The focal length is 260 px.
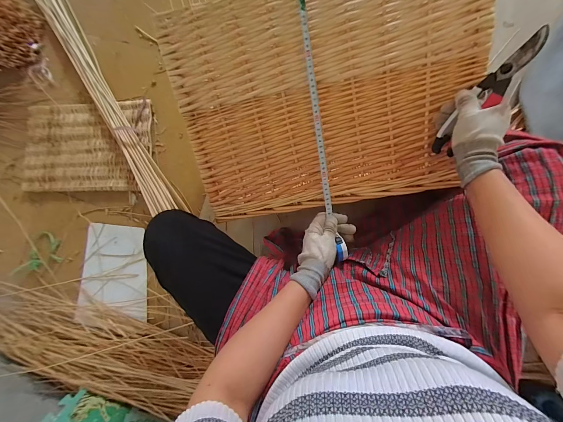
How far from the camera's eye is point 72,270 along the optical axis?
0.93 m

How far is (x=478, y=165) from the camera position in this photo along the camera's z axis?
0.38m

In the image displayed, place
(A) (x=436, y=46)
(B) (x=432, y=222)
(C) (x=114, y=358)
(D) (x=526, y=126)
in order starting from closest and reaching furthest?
(A) (x=436, y=46) → (B) (x=432, y=222) → (D) (x=526, y=126) → (C) (x=114, y=358)

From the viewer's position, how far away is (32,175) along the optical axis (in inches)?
36.97

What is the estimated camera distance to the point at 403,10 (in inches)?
15.90

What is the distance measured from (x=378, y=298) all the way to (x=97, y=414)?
0.88 metres

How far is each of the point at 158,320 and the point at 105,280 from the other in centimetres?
23.5

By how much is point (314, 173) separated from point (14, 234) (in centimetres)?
124.2

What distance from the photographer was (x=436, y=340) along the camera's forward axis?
336 millimetres

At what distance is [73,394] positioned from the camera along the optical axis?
0.79 metres

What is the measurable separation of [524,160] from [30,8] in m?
1.54

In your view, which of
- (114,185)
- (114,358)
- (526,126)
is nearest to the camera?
(526,126)

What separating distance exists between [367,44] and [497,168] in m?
0.27

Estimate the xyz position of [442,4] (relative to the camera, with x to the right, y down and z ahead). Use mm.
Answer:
(243, -310, 398)

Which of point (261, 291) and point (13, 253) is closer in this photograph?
point (261, 291)

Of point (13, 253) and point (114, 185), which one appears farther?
point (13, 253)

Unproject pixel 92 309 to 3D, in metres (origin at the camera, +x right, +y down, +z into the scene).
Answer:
(-0.637, 0.333, 0.890)

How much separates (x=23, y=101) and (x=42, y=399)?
1033mm

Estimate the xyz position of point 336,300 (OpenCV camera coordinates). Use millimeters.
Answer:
(94, 153, 452)

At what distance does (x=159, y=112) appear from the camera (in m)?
0.92

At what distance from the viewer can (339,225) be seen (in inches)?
20.37

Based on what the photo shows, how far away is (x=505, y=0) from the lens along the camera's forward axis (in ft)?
2.54

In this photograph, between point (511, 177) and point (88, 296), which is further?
point (88, 296)
